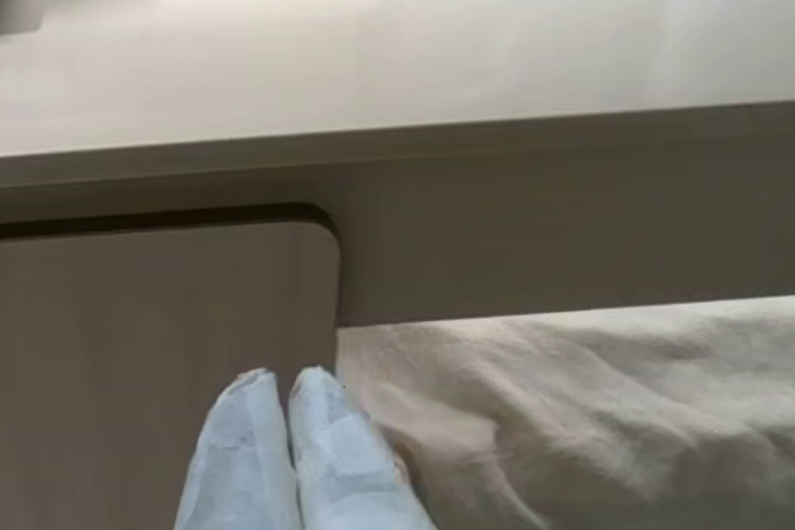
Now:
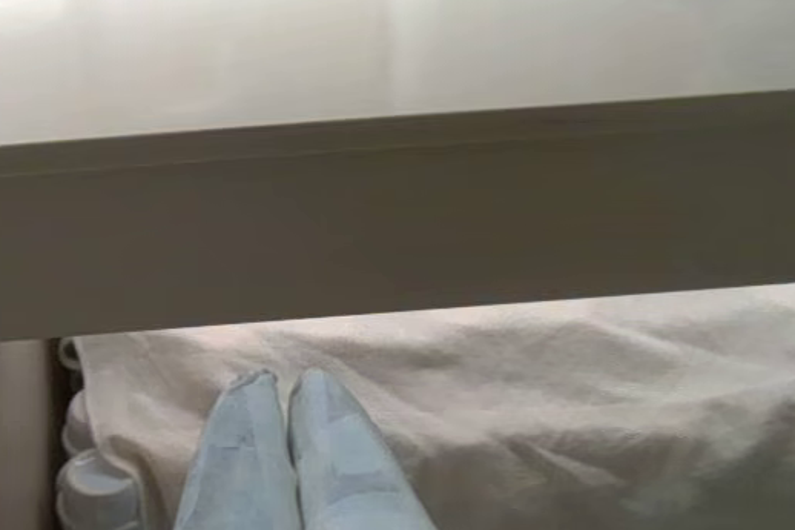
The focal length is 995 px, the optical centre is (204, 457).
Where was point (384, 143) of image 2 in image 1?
out of view
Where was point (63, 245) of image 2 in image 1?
[493, 223]
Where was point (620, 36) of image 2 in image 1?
out of view
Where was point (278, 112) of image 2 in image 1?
[737, 90]
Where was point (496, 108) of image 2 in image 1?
out of view
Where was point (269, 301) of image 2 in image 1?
[671, 283]
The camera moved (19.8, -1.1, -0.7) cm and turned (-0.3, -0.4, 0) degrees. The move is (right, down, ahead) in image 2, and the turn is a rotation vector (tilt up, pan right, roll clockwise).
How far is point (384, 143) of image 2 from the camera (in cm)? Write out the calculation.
Same point in image 1: out of view, so can't triangulate
Estimated depth ≈ 42.5 cm
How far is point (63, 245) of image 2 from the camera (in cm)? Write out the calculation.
Same point in image 1: (493, 223)
Lens distortion: small
Without the rotation = (493, 223) rotated by (0.3, 0.4, 0) degrees = (501, 217)
Shift in x = 501 − 63 = 438 px
Pixels from centre = 501 − 204 = 297 px
Depth = (focal length × move right − pixels from centre × move ahead) ÷ shift = (995 × 19.8 − 297 × (-0.7)) ÷ 438 = (19701 − (-207.9)) ÷ 438 = 19908.9 ÷ 438 = 45.5 cm
